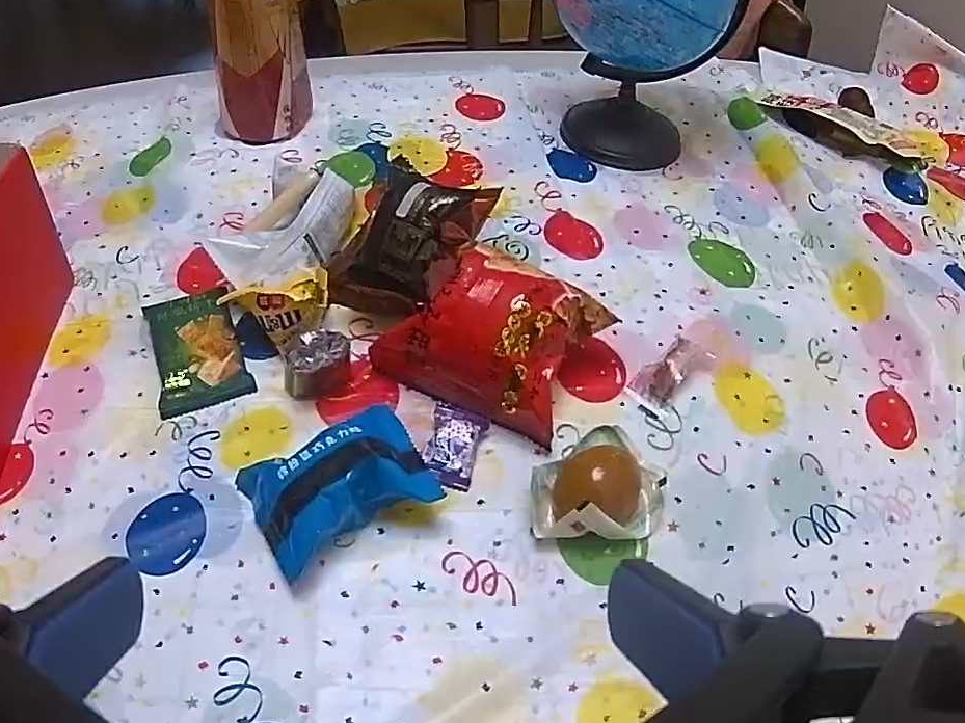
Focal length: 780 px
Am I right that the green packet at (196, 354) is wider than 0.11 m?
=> nope
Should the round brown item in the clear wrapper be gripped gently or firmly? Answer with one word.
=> Gently
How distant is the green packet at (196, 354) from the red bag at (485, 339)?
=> approx. 0.159 m
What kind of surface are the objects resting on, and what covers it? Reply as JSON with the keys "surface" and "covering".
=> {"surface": "table", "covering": "white tablecloth with a colorful print"}
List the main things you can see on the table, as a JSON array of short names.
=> ["globe", "red bag", "dark brown bag", "blue packet", "green packet", "yellow packet", "small purple packet", "round brown item in clear wrapper", "small silver foil item", "small clear wrapper", "tall red and tan container"]
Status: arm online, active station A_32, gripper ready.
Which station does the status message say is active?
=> Station A_32
